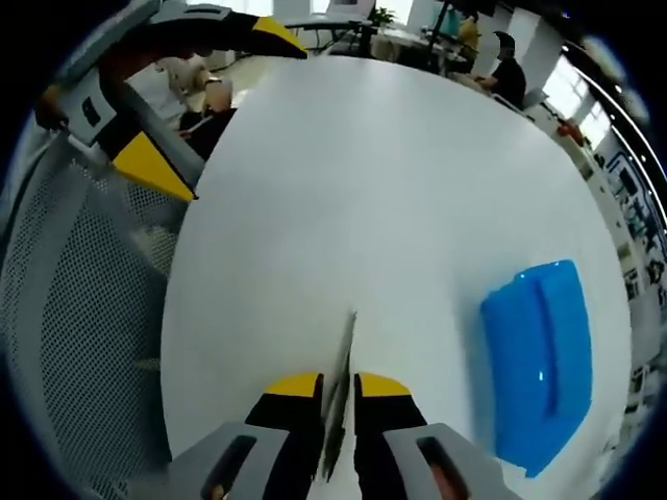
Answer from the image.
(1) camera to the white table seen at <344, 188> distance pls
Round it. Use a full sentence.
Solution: In this image, the depth of the white table seen at <344, 188> is roughly 7 inches.
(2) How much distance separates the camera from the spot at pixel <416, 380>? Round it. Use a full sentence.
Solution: The estimated depth of the spot at pixel <416, 380> from the camera is 5 inches.
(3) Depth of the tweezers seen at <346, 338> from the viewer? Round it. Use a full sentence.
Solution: The tweezers seen at <346, 338> sit 5 inches from the camera.
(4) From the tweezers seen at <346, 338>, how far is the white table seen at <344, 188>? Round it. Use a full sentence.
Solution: The tweezers seen at <346, 338> and the white table seen at <344, 188> are 5 inches apart.
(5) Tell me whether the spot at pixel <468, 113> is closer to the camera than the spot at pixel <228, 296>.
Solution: nope
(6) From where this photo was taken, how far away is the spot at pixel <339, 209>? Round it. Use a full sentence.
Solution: The z-distance from the camera to the spot at pixel <339, 209> is 7 inches.
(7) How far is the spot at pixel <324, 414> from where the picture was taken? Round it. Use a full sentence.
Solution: The camera's distance to the spot at pixel <324, 414> comes out to 5 inches.
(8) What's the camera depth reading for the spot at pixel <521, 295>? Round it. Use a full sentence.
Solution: The spot at pixel <521, 295> appears at a camera distance of 4 inches.
